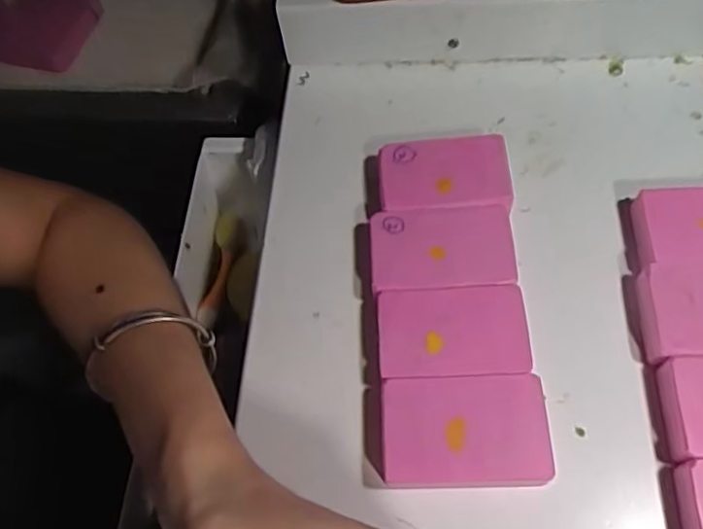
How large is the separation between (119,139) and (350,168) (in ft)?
0.785

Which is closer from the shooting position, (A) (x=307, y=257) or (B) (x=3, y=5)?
(A) (x=307, y=257)

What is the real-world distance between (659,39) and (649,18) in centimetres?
1.7

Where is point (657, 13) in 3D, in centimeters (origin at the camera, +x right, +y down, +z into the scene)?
(17.3, -14.2, 34.8)

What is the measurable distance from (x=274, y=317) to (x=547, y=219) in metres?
0.154

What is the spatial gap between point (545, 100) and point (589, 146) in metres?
0.040

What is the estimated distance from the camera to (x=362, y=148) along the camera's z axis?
36.2 cm

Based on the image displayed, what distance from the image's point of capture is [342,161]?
1.180 feet

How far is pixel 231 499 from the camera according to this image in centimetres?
19.5

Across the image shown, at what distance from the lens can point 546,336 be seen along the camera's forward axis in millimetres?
301

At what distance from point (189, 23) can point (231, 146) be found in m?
0.237

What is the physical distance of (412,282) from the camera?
0.298 metres

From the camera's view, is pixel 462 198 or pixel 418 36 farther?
pixel 418 36

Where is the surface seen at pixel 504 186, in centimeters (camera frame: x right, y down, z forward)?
(7.8, -4.0, 31.6)

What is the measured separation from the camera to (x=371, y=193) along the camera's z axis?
0.359m

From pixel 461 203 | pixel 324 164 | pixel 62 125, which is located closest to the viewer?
pixel 461 203

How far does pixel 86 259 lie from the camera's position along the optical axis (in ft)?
0.977

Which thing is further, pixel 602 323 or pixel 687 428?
pixel 602 323

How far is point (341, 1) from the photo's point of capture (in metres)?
0.354

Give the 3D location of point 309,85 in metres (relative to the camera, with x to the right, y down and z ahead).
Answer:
(-0.027, -0.113, 0.389)

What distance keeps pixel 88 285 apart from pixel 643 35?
0.336m

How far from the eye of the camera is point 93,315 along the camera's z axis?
289 mm

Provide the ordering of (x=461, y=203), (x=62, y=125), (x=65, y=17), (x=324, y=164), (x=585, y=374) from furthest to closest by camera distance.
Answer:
(x=65, y=17) → (x=62, y=125) → (x=324, y=164) → (x=461, y=203) → (x=585, y=374)
